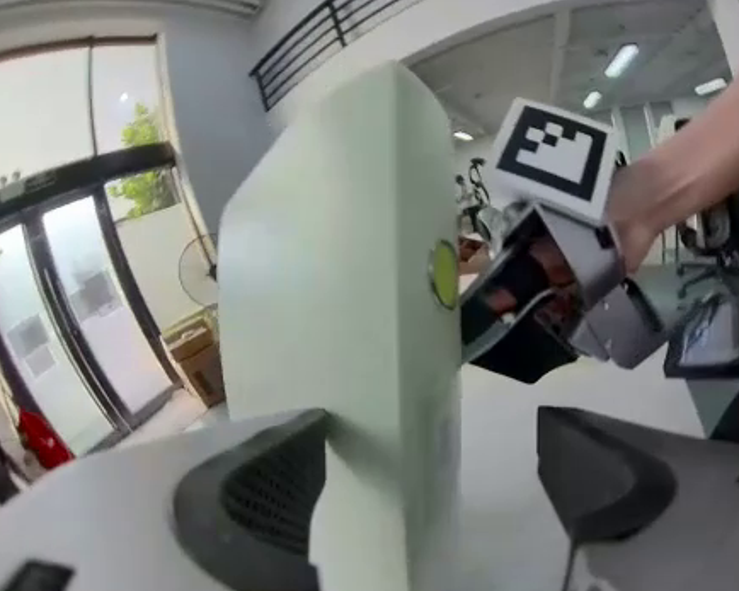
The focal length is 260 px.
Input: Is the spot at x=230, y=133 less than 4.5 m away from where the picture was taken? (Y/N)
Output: Y
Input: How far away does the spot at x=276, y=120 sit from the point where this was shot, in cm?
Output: ~303.3 cm
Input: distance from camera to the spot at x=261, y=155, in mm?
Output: ~3270 mm
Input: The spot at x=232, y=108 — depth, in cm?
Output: ~290.7 cm
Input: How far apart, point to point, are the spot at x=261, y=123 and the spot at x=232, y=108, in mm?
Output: ~460 mm
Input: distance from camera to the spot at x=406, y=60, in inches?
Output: ~75.8 in
